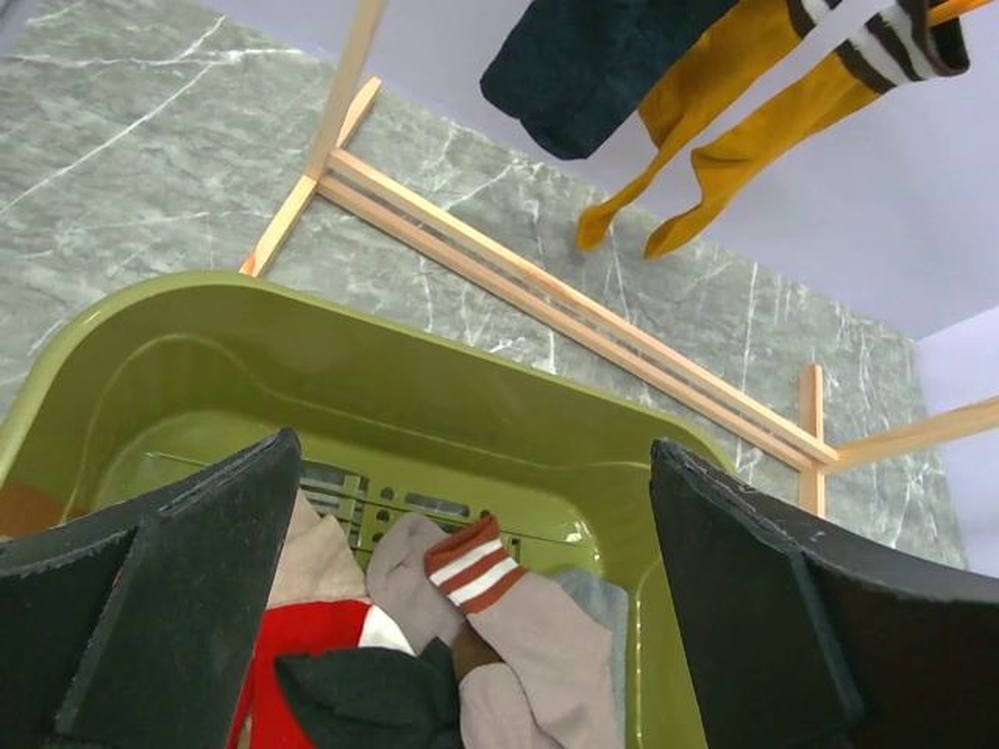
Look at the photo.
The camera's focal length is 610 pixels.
> I need the approach-axis distance from the fingertips to the green basket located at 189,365.
Approx. 13.0 centimetres.
> What distance is the sock located at 556,651 from the robot's fingertips?
Roughly 29.7 centimetres.
> Right or left: which way to slide the gripper toward the green basket?
The green basket? left.
